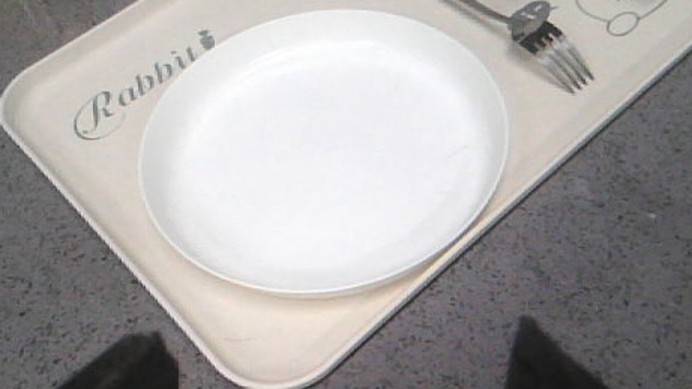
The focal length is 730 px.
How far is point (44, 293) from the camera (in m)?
0.356
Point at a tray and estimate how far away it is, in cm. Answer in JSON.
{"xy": [635, 5], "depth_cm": 41.9}
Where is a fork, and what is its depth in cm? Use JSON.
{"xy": [536, 35], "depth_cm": 39.4}
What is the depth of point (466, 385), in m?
0.305
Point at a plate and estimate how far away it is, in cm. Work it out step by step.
Pixel: (323, 152)
Edges: (141, 153), (506, 153)
Size in the image = 506 - 141 = 365 px
Physical size ~ 18.1 cm
Depth = focal length * physical size / size in the image = 730 * 18.1 / 365 = 36.2 cm
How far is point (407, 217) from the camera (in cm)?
34.9
